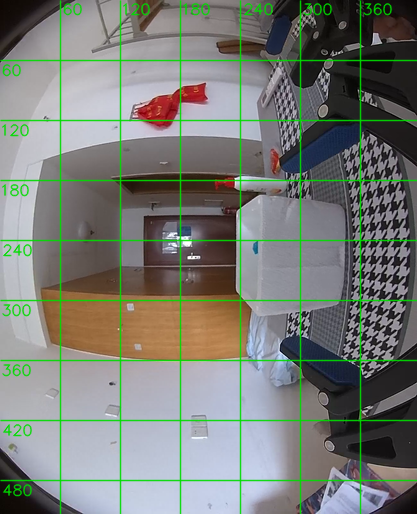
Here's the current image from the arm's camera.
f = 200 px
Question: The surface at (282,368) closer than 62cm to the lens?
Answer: Nope.

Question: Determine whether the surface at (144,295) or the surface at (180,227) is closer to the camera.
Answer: The surface at (144,295).

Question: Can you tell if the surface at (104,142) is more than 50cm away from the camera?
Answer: Yep.

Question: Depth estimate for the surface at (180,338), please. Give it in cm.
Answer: 150cm.

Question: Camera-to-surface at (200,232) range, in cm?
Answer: 400cm.

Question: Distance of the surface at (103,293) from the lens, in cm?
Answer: 142cm.

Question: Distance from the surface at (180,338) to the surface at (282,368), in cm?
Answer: 84cm.

